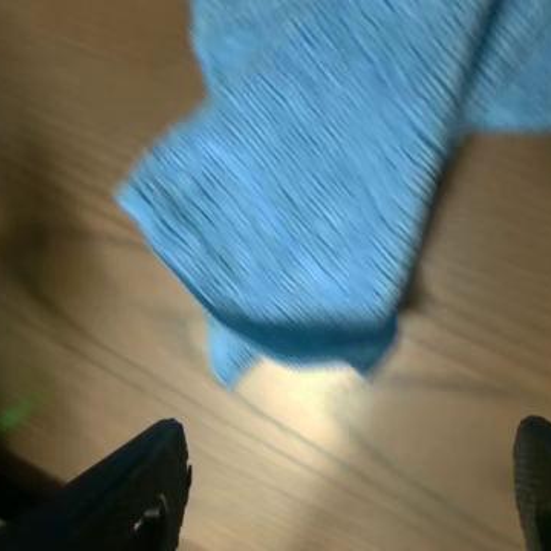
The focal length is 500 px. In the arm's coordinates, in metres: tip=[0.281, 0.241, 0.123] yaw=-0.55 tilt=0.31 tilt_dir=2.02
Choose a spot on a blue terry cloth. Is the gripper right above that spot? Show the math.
Blue terry cloth: at (276, 196)
Spot straight below the gripper: (425, 276)
Error right in the picture ≈ -0.060 m
Error up in the picture ≈ 0.036 m
Picture right, in the arm's axes = (cos(yaw), sin(yaw)) = (cos(-0.55), sin(-0.55)) = (0.853, -0.523)
Picture up, in the arm's axes = (-sin(yaw), cos(yaw)) = (0.523, 0.853)
Move = error right × picture right + error up × picture up = -0.060 × (0.853, -0.523) + 0.036 × (0.523, 0.853) = (-0.032, 0.062) m
Goal = tip + move = (0.281, 0.241) + (-0.032, 0.062) = (0.249, 0.303) m
Distance to move = √((-0.032)² + 0.062²) = 0.070 m
Lined up (within 0.02 m)? 0.070 ≥ 0.02, so no
